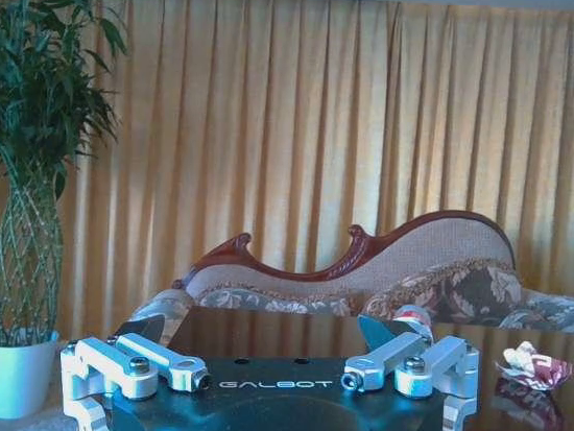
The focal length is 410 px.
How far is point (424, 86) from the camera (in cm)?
258.0
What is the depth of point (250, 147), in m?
2.577
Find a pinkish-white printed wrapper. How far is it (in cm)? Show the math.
Location: (535, 370)
Endpoints: (525, 384), (541, 354)
Size in pixels = sqrt((541 - 525)**2 + (384 - 354)**2) = 34 px
Real size ~ 4.8 cm
Distance from the camera = focal length * real size / size in pixels = 410 * 4.8 / 34 = 57.9 cm
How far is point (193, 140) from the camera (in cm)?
258.0
